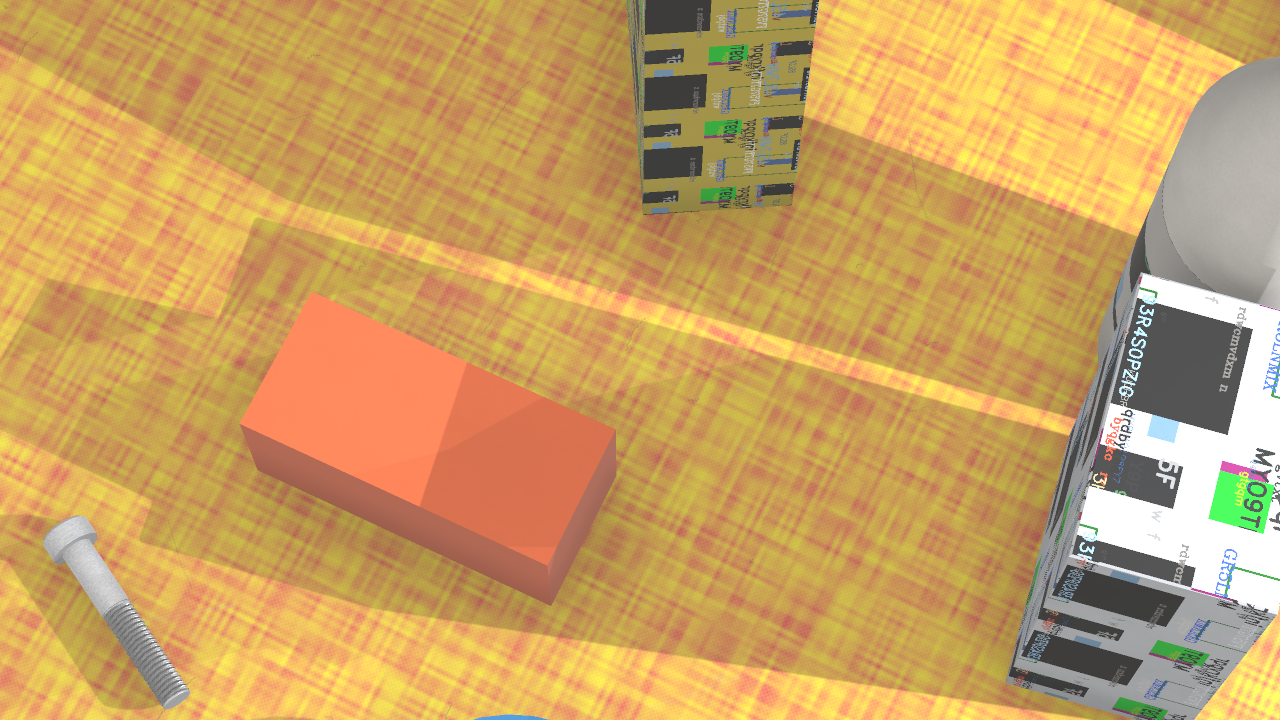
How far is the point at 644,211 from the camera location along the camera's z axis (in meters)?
1.17

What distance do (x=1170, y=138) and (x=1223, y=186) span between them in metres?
0.23

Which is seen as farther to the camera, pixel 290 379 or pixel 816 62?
pixel 816 62

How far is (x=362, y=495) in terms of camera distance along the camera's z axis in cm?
110.3

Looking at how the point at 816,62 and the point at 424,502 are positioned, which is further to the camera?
the point at 816,62

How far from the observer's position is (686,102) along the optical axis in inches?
42.47

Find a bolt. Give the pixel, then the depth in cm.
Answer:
(115,607), 110.9 cm

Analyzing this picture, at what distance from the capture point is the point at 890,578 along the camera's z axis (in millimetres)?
1128

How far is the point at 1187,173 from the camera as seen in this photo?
38.53 inches

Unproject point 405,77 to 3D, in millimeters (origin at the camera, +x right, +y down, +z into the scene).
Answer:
(-92, -111, 1196)

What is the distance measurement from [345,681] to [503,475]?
10.2cm

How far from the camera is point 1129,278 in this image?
1.08 m

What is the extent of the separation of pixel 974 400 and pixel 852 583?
8.6 cm

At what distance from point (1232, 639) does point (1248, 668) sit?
0.14 meters

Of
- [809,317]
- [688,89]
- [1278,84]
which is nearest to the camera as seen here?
[1278,84]

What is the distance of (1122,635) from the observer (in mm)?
1016

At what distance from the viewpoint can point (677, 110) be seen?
1085 millimetres

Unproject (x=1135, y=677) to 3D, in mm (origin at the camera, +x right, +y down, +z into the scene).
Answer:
(173, 111, 1059)
